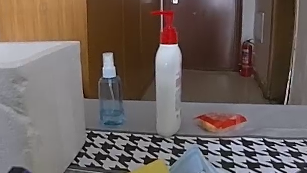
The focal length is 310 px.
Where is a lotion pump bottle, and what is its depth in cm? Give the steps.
Pixel: (169, 86)
Edges: (166, 10), (170, 136)
Size in pixels = √((170 − 166)² + (136 − 10)²) = 126 px
Real size ≈ 20.3 cm
Distance = focal length × real size ÷ size in pixels = 310 × 20.3 ÷ 126 = 49.9 cm
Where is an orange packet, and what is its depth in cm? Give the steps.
Pixel: (219, 121)
Edges: (197, 122), (244, 122)
Size in pixels = 244 − 197 = 47 px
Real size ≈ 8.1 cm
Distance = focal length × real size ÷ size in pixels = 310 × 8.1 ÷ 47 = 53.4 cm
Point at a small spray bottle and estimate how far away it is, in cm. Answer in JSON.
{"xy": [110, 96], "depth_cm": 52.9}
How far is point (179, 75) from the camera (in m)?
0.49
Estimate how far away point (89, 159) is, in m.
0.43
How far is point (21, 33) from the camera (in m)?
1.60
